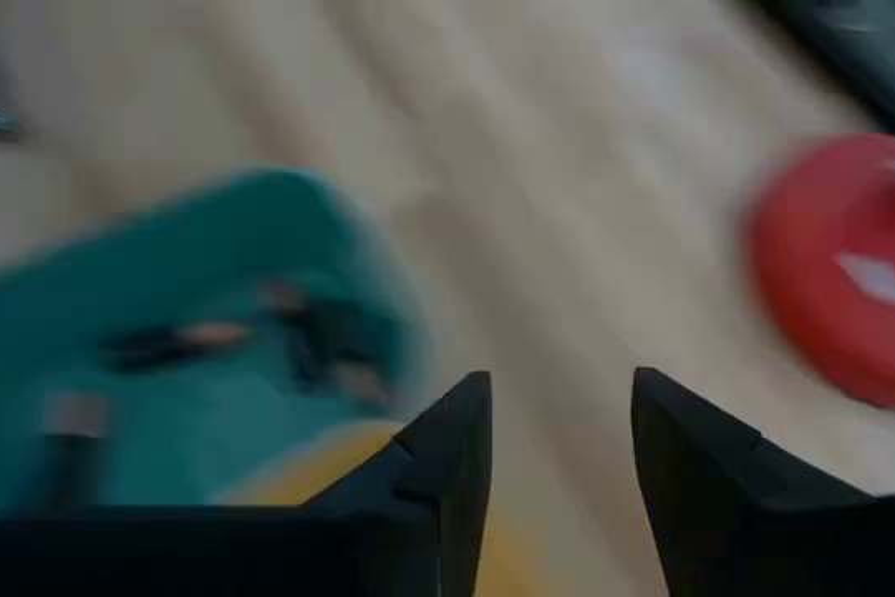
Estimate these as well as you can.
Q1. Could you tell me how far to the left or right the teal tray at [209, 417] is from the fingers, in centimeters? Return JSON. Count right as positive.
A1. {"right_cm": -12.7}

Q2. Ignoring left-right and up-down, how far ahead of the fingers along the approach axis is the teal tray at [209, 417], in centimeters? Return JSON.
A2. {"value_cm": 8.8}

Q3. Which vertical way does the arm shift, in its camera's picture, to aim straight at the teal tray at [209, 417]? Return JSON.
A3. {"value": "down"}

